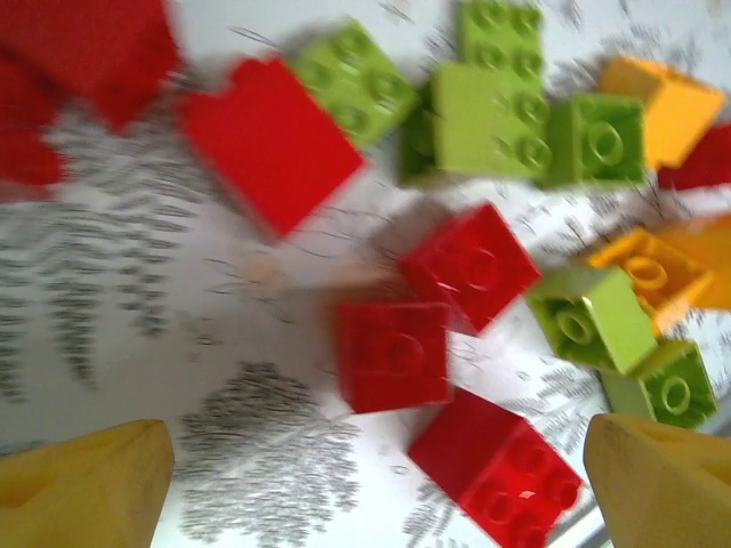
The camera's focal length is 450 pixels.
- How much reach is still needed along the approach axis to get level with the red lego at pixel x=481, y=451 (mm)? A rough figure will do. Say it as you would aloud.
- twenty-five millimetres
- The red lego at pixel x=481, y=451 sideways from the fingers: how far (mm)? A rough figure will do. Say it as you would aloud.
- thirty-one millimetres to the right
